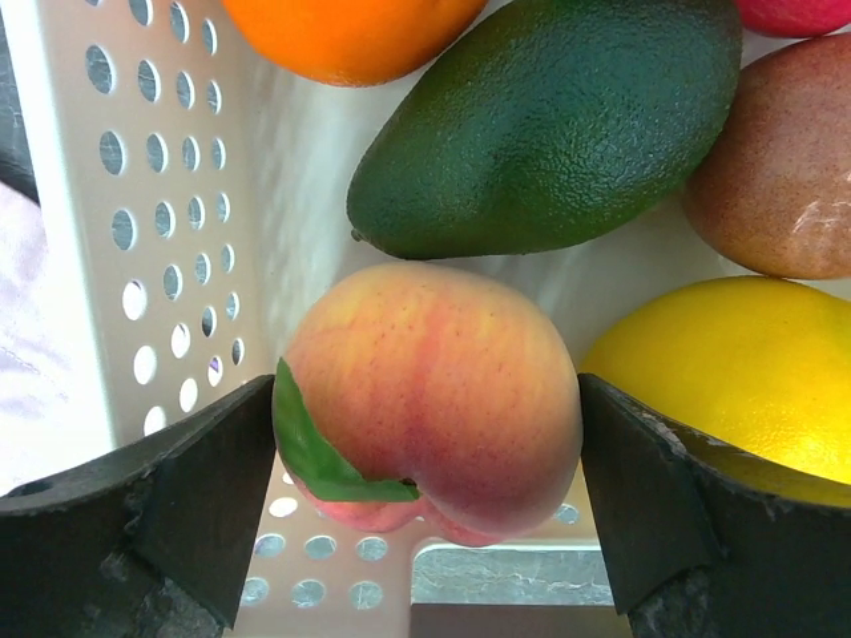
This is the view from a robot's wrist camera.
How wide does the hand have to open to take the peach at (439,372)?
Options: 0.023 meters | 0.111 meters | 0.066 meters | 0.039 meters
0.066 meters
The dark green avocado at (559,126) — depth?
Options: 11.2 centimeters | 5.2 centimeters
11.2 centimeters
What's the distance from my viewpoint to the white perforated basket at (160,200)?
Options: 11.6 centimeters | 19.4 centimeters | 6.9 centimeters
11.6 centimeters
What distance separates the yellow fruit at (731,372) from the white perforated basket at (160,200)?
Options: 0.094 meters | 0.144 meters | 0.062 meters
0.144 meters
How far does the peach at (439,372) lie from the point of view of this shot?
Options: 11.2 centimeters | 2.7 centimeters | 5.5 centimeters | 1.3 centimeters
11.2 centimeters
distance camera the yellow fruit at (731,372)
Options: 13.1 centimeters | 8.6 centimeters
13.1 centimeters
